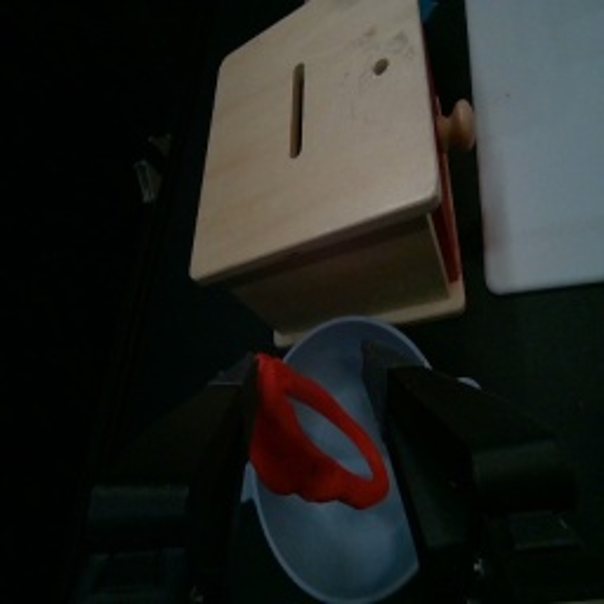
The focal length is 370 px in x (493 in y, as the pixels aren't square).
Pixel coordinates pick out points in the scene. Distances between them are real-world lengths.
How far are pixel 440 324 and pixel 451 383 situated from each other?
8.03 inches

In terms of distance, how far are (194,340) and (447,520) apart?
36.6 centimetres

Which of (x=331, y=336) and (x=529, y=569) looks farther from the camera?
(x=331, y=336)

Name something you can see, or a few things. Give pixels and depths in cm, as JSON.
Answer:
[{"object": "blue-grey bowl", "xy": [355, 557], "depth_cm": 26.1}]

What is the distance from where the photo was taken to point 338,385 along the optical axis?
0.302 metres

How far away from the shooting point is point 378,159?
0.218 metres

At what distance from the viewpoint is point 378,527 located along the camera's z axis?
10.47 inches

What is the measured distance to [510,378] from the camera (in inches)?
10.13

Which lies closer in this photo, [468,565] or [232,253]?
[468,565]

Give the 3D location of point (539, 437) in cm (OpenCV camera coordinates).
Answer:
(4.9, 2.1, 7.5)

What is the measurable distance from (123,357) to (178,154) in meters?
0.242

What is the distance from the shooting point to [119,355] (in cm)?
46.2

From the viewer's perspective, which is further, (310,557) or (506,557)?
(310,557)

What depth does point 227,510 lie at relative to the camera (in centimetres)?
10.7

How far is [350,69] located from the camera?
0.252m

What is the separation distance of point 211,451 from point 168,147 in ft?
1.784

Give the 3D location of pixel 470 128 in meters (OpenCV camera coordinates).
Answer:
(0.119, -0.092, 0.258)

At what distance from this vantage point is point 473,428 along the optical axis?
0.261 ft
